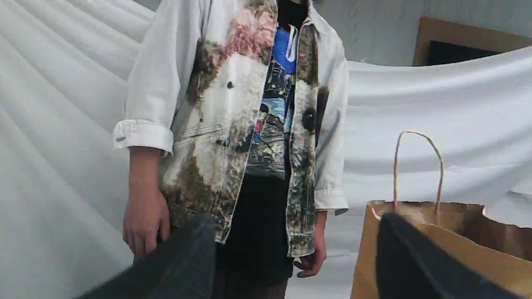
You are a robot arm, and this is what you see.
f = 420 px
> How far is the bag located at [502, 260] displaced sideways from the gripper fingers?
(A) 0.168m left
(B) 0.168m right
B
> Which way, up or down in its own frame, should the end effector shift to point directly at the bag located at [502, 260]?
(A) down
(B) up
A
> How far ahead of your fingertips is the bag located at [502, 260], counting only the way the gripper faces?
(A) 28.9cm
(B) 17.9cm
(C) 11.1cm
B
